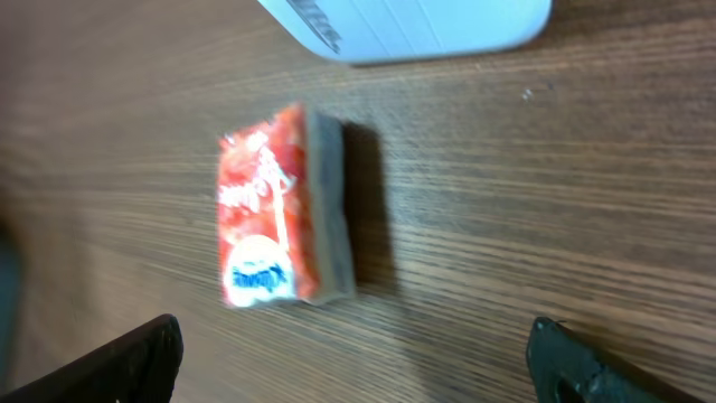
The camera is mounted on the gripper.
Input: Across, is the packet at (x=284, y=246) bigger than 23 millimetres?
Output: yes
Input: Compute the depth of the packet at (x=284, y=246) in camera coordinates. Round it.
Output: 12 centimetres.
